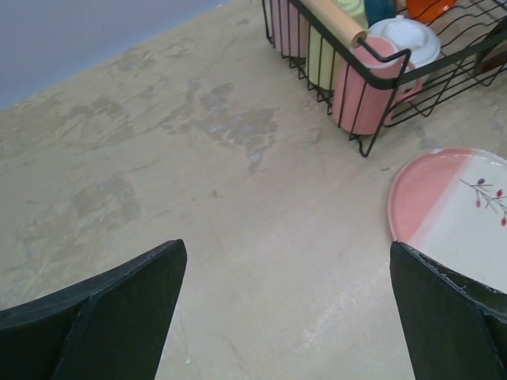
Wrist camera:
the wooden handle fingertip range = 9.2 inches.
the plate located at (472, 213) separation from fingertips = 14.1 inches.
